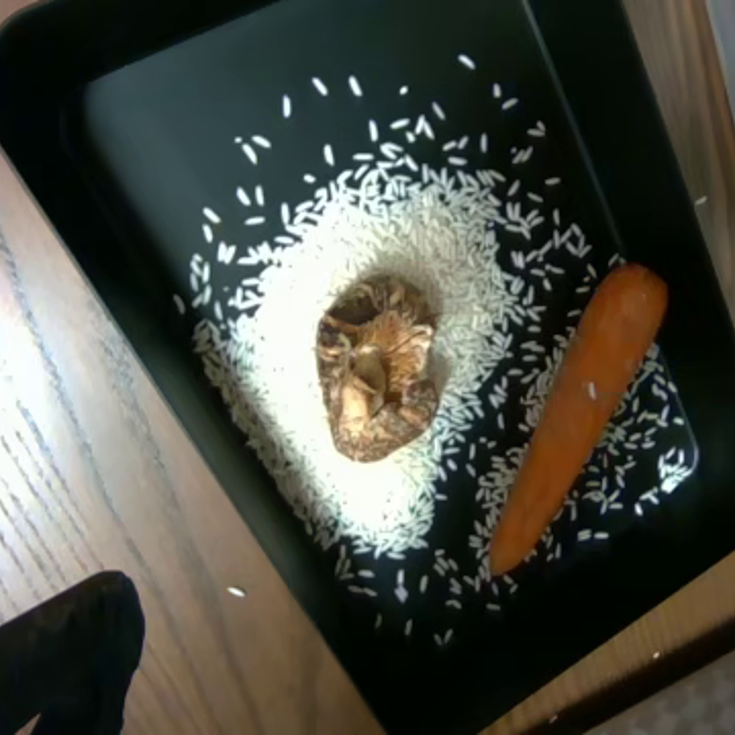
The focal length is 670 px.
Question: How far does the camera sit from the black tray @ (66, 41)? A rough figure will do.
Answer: roughly 18 cm

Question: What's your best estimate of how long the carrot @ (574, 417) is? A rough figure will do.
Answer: roughly 13 cm

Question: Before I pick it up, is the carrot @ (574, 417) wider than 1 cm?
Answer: yes

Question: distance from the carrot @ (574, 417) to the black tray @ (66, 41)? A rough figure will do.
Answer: roughly 20 cm

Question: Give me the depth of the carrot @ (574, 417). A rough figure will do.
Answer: roughly 26 cm

